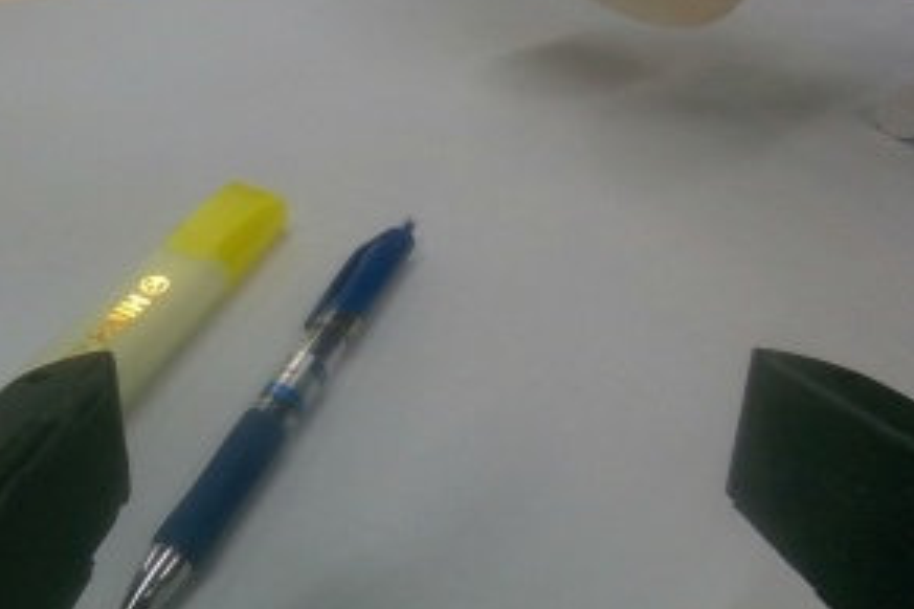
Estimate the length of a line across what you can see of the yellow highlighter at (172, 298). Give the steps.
True span ≈ 2.3 cm
Opposite edges: (141, 264), (197, 324)
Span in the image = √((197 - 141)² + (324 - 264)²) = 82 px
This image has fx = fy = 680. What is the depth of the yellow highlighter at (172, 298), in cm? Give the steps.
Depth = focal length · true span / span in the image = 680 · 2.3 / 82 = 19.1 cm
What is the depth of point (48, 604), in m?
0.070
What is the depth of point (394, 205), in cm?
24.5
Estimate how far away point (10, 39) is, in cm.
31.8
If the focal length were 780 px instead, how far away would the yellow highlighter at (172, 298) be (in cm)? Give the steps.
Depth = focal length · true span / span in the image = 780 · 2.3 / 82 = 21.9 cm
